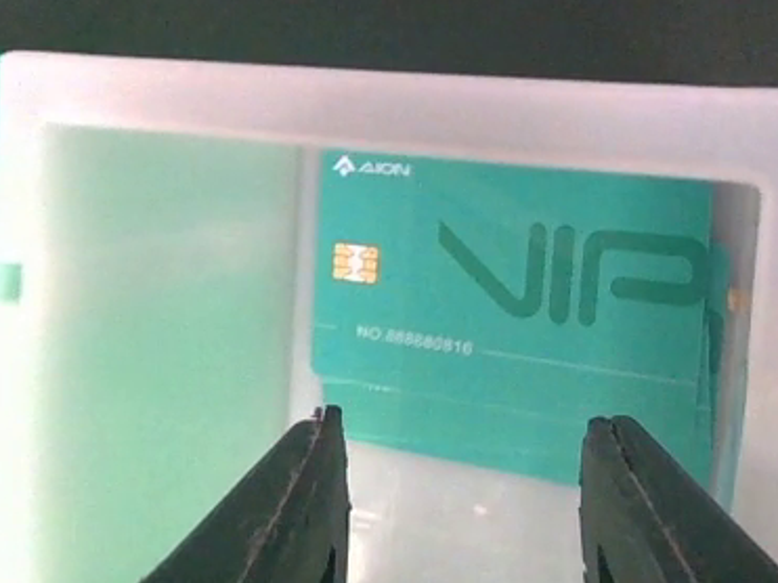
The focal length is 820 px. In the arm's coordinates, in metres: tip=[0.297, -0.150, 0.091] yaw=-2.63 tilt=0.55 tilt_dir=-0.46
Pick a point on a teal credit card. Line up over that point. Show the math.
Teal credit card: at (502, 307)
Where the gripper would land: (587, 334)
Error right in the image ≈ -0.018 m
Error up in the image ≈ 0.004 m
Image right, in the arm's axes = (cos(yaw), sin(yaw)) = (cos(-2.63), sin(-2.63)) = (-0.872, -0.490)
Image up, in the arm's axes = (-sin(yaw), cos(yaw)) = (0.490, -0.872)
Move = error right × image right + error up × image up = -0.018 × (-0.872, -0.490) + 0.004 × (0.490, -0.872) = (0.018, 0.005) m
Target = tip + move = (0.297, -0.150) + (0.018, 0.005) = (0.315, -0.145) m
Distance to move = √(0.018² + 0.005²) = 0.019 m
Lined up before the move (within 0.02 m)? 0.019 < 0.02, so yes
